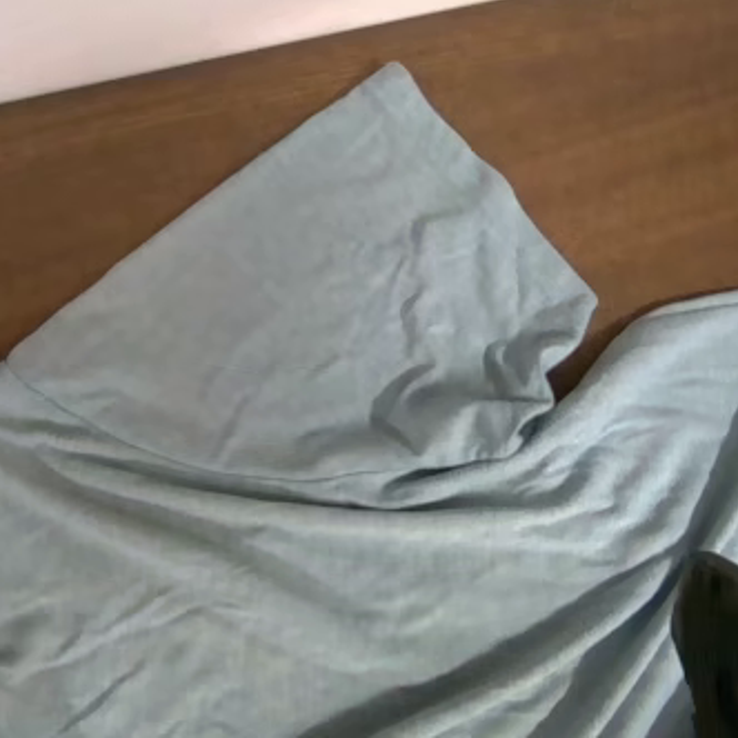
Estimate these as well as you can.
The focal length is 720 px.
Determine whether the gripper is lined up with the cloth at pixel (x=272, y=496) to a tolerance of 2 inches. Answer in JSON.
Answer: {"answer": false}
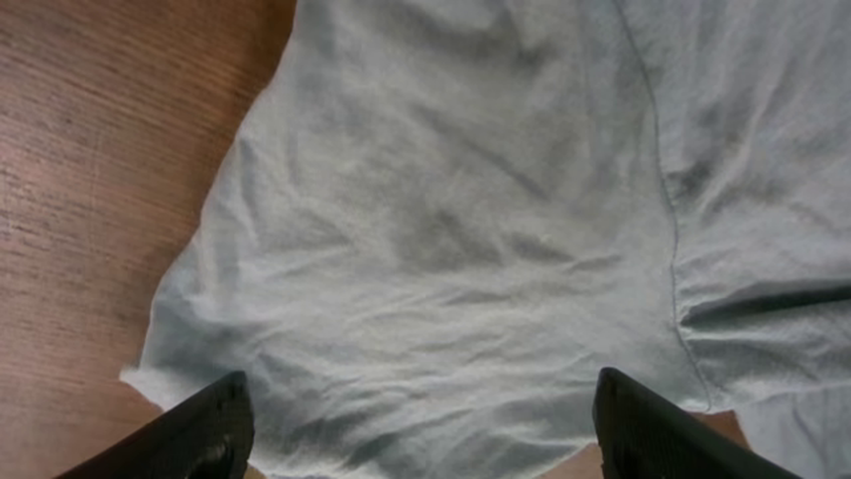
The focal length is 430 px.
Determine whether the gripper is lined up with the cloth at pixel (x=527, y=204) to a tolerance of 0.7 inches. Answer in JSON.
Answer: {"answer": false}
